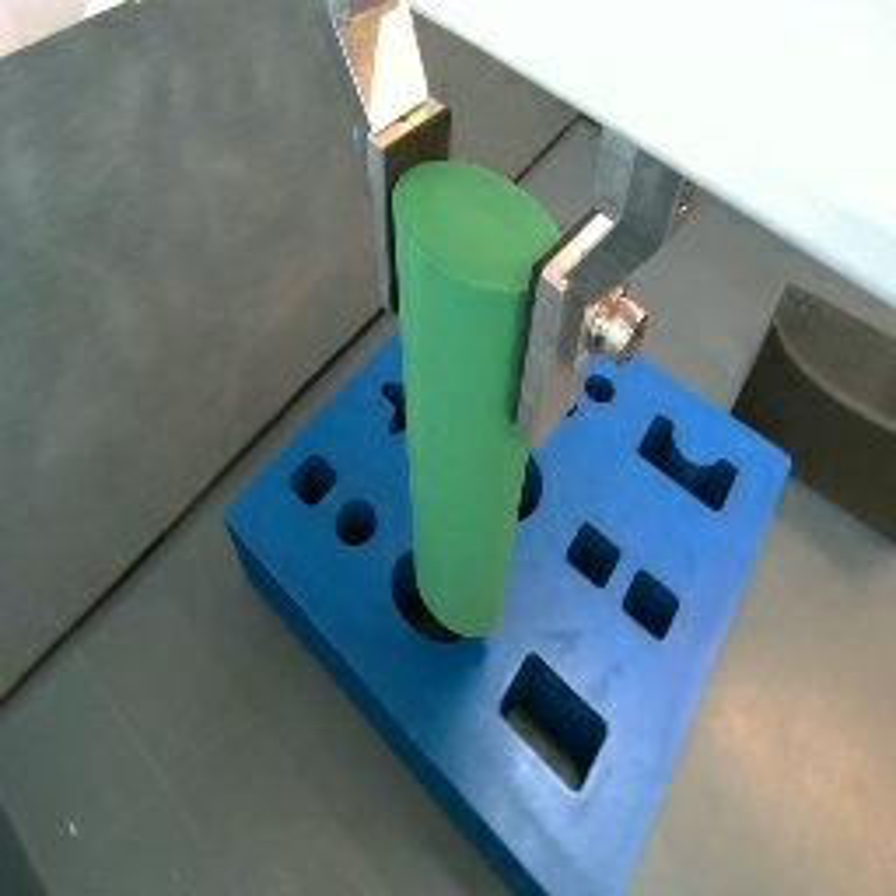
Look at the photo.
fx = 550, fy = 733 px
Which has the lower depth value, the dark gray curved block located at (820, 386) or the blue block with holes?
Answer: blue block with holes
